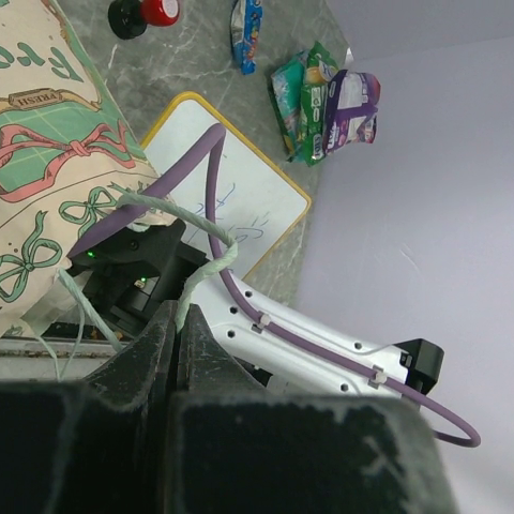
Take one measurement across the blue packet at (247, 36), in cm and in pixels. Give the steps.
Actual span ≈ 4.0 cm
Opposite edges: (231, 34), (257, 38)
Span in pixels = sqrt((257 - 231)^2 + (38 - 34)^2) = 26 px
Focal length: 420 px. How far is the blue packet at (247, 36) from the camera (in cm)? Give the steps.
Depth = focal length * actual span / span in pixels = 420 * 4.0 / 26 = 64.6 cm
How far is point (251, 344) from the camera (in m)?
0.311
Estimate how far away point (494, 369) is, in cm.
72.0
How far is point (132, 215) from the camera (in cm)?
21.9
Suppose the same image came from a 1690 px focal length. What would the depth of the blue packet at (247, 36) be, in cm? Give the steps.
Depth = focal length * actual span / span in pixels = 1690 * 4.0 / 26 = 260.0 cm
